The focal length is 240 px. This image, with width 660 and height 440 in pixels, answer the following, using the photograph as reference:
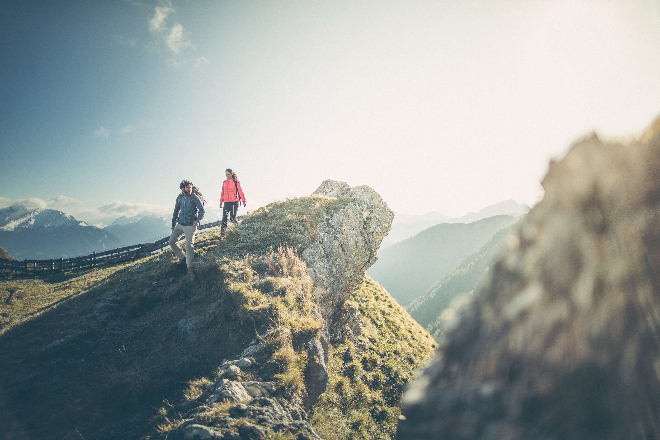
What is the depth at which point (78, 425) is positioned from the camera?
3.40 metres

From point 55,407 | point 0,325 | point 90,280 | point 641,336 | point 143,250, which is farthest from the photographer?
point 143,250

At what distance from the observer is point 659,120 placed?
114 cm

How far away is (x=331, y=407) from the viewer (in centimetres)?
523

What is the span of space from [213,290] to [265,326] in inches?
91.6

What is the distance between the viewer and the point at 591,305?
97 centimetres

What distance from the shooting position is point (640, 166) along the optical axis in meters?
1.06

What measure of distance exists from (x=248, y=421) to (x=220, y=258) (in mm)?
5077

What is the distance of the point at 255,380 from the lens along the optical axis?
3.83m

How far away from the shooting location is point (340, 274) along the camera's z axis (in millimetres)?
8609

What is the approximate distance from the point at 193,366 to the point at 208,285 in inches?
98.5

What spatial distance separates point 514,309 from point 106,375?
6.02 meters

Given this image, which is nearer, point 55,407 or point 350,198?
point 55,407

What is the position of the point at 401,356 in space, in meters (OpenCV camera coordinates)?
(2.65, 5.05, 8.91)

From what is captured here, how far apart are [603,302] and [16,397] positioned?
24.0 feet

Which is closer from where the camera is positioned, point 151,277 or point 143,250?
point 151,277

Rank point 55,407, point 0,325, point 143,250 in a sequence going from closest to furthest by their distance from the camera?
point 55,407 < point 0,325 < point 143,250

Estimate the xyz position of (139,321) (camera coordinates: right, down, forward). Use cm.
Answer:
(-461, 245, 586)

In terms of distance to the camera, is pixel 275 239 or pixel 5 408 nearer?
pixel 5 408

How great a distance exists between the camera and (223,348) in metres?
4.69

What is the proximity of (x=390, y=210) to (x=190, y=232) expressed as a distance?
7.75 meters

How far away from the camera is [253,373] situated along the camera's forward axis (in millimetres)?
3941

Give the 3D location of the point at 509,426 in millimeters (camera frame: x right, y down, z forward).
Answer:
(794, 911, 1068)
